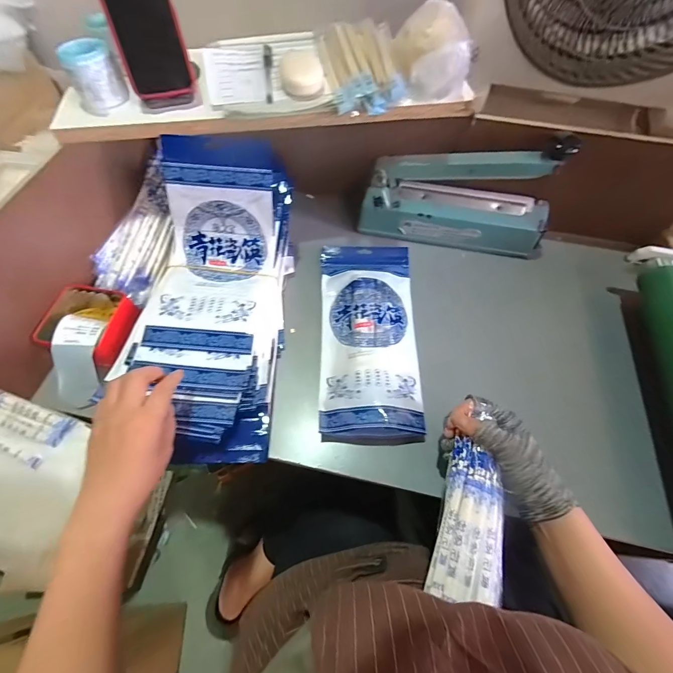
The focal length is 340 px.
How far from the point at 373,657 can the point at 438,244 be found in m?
0.558

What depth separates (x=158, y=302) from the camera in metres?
0.465

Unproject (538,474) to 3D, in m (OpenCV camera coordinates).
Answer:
(0.197, 0.135, 0.327)

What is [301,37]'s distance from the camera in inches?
21.19

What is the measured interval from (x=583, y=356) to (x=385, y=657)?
50.6cm

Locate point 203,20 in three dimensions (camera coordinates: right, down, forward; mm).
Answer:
(-271, -643, 685)

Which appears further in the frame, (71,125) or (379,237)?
(379,237)

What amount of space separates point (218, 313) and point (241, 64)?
372 mm

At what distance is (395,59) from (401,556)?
0.672 meters

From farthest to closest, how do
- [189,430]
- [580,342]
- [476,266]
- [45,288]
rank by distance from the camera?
[476,266], [580,342], [45,288], [189,430]

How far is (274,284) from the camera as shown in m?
0.513

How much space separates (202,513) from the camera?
88.5 centimetres

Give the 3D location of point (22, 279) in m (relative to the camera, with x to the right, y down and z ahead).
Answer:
(-0.393, -0.071, 0.421)

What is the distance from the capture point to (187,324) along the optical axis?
45.1cm

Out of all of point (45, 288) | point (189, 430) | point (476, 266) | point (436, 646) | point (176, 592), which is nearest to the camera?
point (436, 646)

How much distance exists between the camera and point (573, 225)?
26.28 inches

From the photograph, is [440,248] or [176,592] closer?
[440,248]

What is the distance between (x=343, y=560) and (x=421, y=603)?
0.264m

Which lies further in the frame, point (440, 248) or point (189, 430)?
point (440, 248)

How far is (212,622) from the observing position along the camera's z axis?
694mm

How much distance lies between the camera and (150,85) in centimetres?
43.1

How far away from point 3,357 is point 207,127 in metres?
0.390

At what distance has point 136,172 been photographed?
1.841 feet
